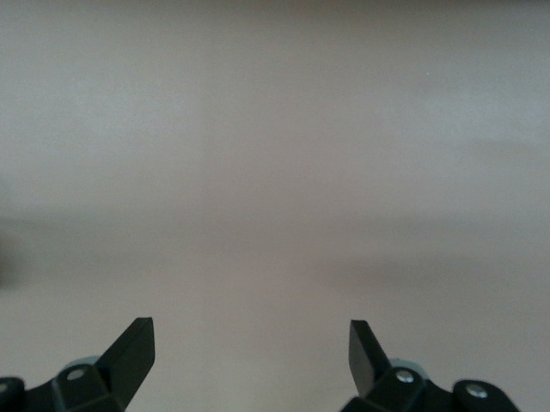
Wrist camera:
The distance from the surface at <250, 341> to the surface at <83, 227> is 14 in.
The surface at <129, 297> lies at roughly 23 in from the camera.
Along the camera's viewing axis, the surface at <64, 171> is 21 in out.
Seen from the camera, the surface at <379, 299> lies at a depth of 23 in.
